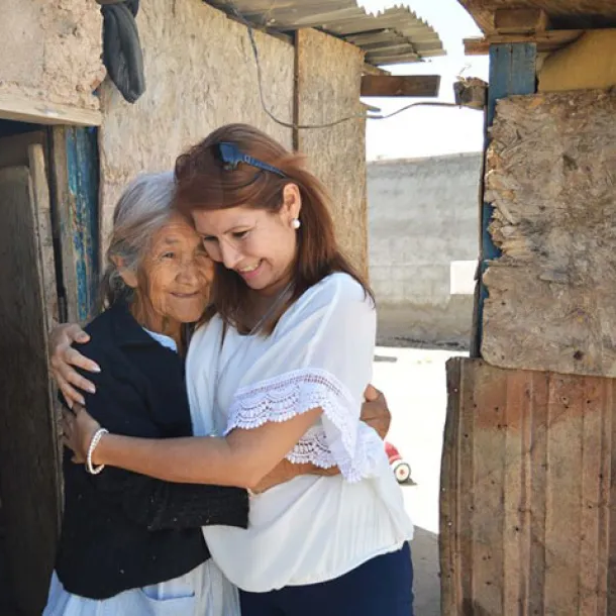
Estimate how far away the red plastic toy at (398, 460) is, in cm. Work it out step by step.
Endpoints: (387, 441), (404, 483)
Real size ≈ 36.2 cm
Size in pixels = √((404 − 387)² + (483 − 441)²) = 45 px
Focal length ≈ 700 px
Distance = focal length × real size ÷ size in pixels = 700 × 36.2 ÷ 45 = 563.1 cm
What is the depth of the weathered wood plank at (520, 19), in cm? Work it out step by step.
Endpoints: (493, 21), (547, 21)
Real size ≈ 17.8 cm
Size in pixels = 547 − 493 = 54 px
Distance = focal length × real size ÷ size in pixels = 700 × 17.8 ÷ 54 = 230.7 cm
